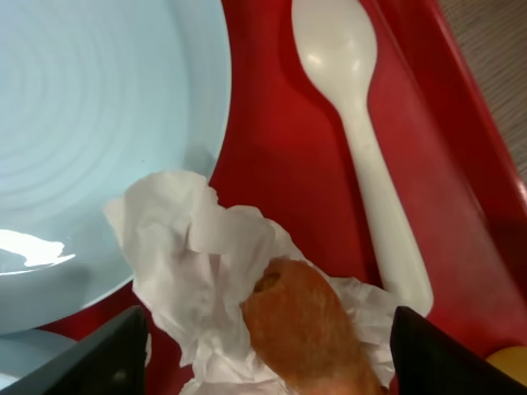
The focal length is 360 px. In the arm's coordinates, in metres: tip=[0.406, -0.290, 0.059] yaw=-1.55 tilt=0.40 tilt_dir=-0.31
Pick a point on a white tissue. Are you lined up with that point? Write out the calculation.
White tissue: pixel (200, 247)
Going straight down, the gripper lands at: (258, 288)
Offset right in the image ≈ -0.019 m
Offset up in the image ≈ 0.017 m
Image right, in the arm's axes = (cos(yaw), sin(yaw)) = (cos(-1.55), sin(-1.55)) = (0.021, -1.000)
Image up, in the arm's axes = (-sin(yaw), cos(yaw)) = (1.000, 0.021)
Move = offset right × image right + offset up × image up = -0.019 × (0.021, -1.000) + 0.017 × (1.000, 0.021) = (0.017, 0.019) m
New position = tip + move = (0.406, -0.290) + (0.017, 0.019) = (0.423, -0.271) m
Length of the move = √(0.017² + 0.019²) = 0.025 m
Lined up (within 0.02 m)? 0.025 ≥ 0.02, so no
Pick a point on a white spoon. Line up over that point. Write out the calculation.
White spoon: pixel (334, 33)
Going straight down, the gripper lands at: (258, 288)
Offset right in the image ≈ 0.033 m
Offset up in the image ≈ 0.096 m
Image right, in the arm's axes = (cos(yaw), sin(yaw)) = (cos(-1.55), sin(-1.55)) = (0.021, -1.000)
Image up, in the arm's axes = (-sin(yaw), cos(yaw)) = (1.000, 0.021)
Move = offset right × image right + offset up × image up = 0.033 × (0.021, -1.000) + 0.096 × (1.000, 0.021) = (0.097, -0.031) m
New position = tip + move = (0.406, -0.290) + (0.097, -0.031) = (0.503, -0.321) m
Length of the move = √(0.097² + (-0.031)²) = 0.102 m
Lined up already (within 0.02 m)? 0.102 ≥ 0.02, so no
